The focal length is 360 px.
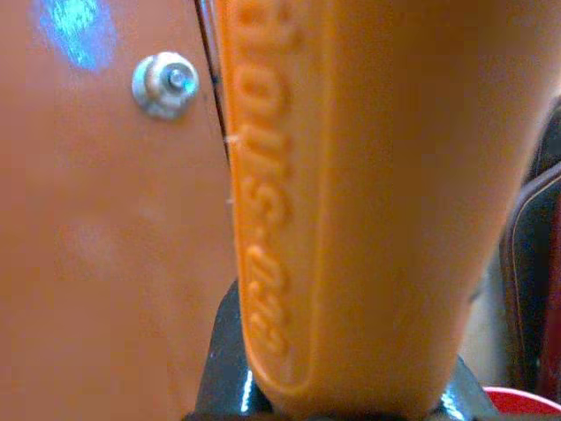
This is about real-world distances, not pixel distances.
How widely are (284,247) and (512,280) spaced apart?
0.765 m

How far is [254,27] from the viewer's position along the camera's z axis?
0.149ft

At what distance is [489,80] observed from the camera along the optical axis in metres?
0.040

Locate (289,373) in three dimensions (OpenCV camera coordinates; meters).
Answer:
(0.002, 0.029, 0.063)

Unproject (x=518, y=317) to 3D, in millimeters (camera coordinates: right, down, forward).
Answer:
(465, 209, 694)

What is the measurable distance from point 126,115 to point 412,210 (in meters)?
0.381

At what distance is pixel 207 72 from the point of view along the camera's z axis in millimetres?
395

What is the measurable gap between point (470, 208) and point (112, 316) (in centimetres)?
44.2

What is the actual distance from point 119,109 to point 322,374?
14.72 inches

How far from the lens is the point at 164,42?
37.1cm

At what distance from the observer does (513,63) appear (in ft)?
0.130

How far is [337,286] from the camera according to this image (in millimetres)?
53

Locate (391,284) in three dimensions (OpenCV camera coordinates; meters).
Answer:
(0.016, 0.011, 0.052)

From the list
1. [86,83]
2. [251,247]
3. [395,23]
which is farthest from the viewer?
[86,83]

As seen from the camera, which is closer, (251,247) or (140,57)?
(251,247)

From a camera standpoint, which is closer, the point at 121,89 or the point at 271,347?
the point at 271,347

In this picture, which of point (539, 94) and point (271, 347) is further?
point (271, 347)

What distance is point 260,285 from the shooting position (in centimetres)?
6.1

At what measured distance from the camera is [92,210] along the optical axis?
1.230 feet

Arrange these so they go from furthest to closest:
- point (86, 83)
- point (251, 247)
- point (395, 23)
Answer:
1. point (86, 83)
2. point (251, 247)
3. point (395, 23)

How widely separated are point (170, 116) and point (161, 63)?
2.12 inches

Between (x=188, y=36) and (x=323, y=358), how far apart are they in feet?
1.303

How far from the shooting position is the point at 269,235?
0.056 metres
